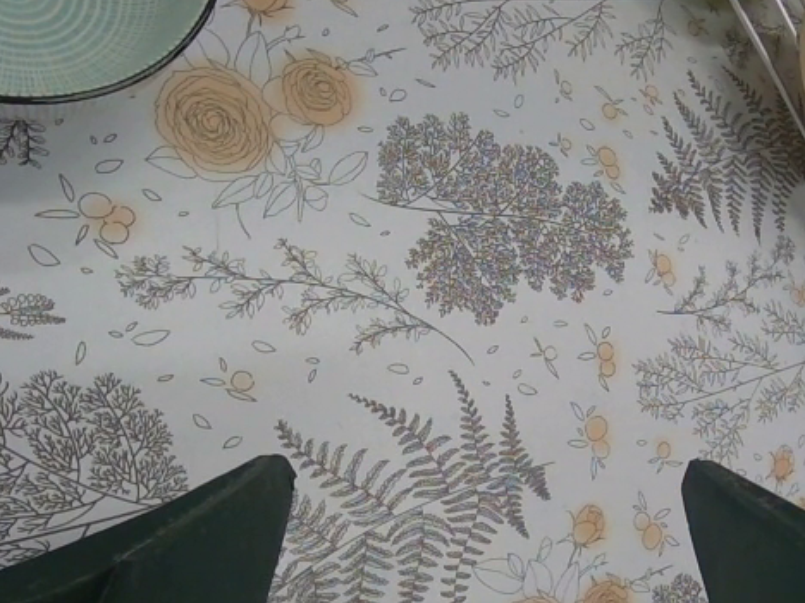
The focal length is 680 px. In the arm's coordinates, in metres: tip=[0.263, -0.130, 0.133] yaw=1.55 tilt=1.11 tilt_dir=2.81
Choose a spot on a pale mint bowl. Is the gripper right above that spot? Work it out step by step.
Pale mint bowl: pixel (49, 43)
Going straight down, the gripper lands at: (325, 480)
Gap right in the picture ≈ -0.097 m
Gap up in the picture ≈ 0.128 m
Picture right, in the arm's axes = (cos(yaw), sin(yaw)) = (cos(1.55), sin(1.55)) = (0.021, 1.000)
Picture up, in the arm's axes = (-sin(yaw), cos(yaw)) = (-1.000, 0.021)
Move = gap right × picture right + gap up × picture up = -0.097 × (0.021, 1.000) + 0.128 × (-1.000, 0.021) = (-0.130, -0.094) m
Goal = tip + move = (0.263, -0.130) + (-0.130, -0.094) = (0.133, -0.224) m
Length of the move = √((-0.130)² + (-0.094)²) = 0.160 m
Lined up (within 0.02 m)? 0.160 ≥ 0.02, so no
